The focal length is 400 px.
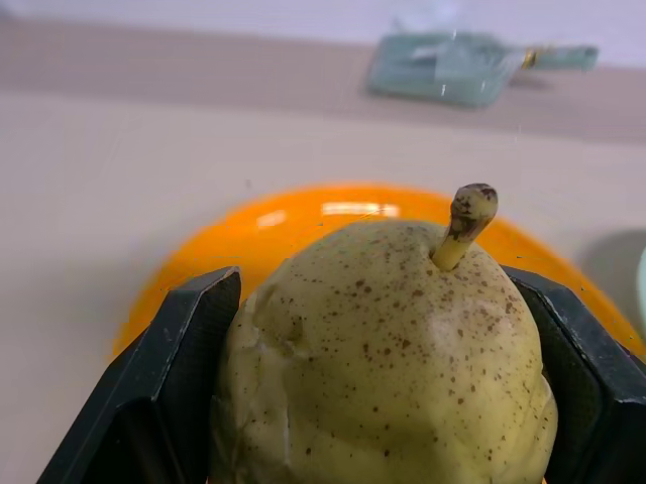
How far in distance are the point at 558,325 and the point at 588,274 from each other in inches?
6.02

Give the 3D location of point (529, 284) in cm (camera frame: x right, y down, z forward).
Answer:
(4.1, 0.8, 7.8)

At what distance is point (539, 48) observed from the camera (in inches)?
14.87

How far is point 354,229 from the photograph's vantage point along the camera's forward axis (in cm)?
7.6

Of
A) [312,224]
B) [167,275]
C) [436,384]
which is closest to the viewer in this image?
[436,384]

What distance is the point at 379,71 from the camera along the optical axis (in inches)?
15.36

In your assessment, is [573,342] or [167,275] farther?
[167,275]

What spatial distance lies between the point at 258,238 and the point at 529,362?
13.9 centimetres

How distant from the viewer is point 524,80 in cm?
40.6

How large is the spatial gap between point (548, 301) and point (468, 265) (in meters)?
0.019

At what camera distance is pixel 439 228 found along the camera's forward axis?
73 millimetres

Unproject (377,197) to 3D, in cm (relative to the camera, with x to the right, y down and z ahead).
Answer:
(2.8, -2.4, 20.6)

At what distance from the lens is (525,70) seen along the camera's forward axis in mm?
428

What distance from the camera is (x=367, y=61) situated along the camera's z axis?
1.359ft

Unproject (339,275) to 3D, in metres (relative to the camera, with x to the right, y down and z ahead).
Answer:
(0.003, 0.005, 0.067)

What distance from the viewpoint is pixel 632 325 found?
0.164 m

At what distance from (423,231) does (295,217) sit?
0.421 ft

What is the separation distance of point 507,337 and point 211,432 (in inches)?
2.07

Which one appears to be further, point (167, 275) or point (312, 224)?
point (312, 224)

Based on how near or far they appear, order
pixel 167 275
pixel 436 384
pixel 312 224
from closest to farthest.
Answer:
pixel 436 384
pixel 167 275
pixel 312 224

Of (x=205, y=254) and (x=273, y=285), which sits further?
(x=205, y=254)

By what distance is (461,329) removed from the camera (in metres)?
0.060
